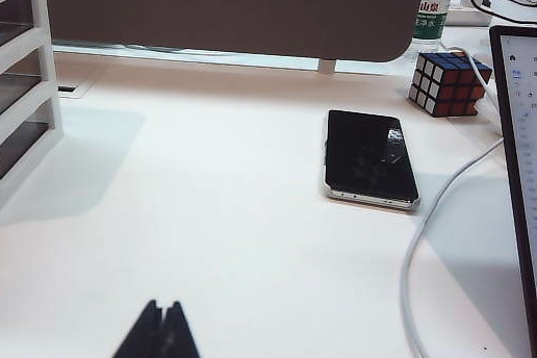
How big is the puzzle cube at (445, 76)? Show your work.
True size: about 7.4 cm
Edge pixels: (444, 52), (447, 116)
Size in the image = sqrt((447 - 444)^2 + (116 - 52)^2) = 64 px
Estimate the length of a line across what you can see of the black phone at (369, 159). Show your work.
True size: about 7.8 cm
Edge pixels: (325, 156), (410, 163)
Size in the image = sqrt((410 - 325)^2 + (163 - 156)^2) = 85 px
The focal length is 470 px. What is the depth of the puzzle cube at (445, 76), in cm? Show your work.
Depth = focal length * true size / size in the image = 470 * 7.4 / 64 = 54.3 cm
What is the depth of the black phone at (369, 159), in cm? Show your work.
Depth = focal length * true size / size in the image = 470 * 7.8 / 85 = 43.1 cm
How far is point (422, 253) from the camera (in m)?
0.351
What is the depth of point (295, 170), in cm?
44.5
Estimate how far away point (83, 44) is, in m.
0.705
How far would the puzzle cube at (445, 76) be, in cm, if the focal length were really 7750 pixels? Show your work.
Depth = focal length * true size / size in the image = 7750 * 7.4 / 64 = 896.1 cm
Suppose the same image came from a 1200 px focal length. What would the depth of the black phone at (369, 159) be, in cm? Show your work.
Depth = focal length * true size / size in the image = 1200 * 7.8 / 85 = 110.1 cm
